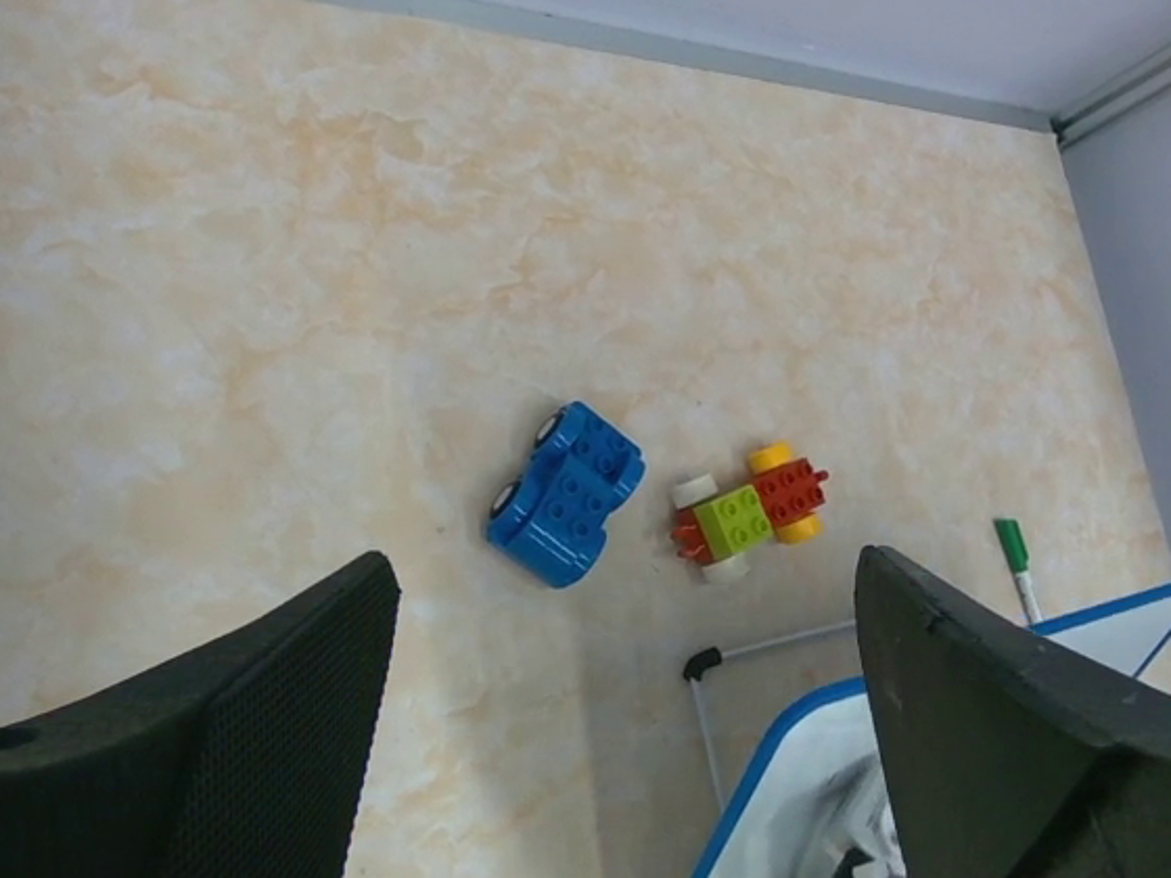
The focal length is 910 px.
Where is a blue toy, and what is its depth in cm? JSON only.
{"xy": [553, 509], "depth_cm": 46.1}
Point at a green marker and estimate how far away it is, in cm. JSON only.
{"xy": [1006, 525], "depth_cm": 67.9}
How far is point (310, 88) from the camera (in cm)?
49.1
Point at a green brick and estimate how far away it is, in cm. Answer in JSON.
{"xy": [730, 515], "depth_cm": 50.2}
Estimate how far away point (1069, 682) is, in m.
0.094
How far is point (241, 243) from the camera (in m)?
0.454
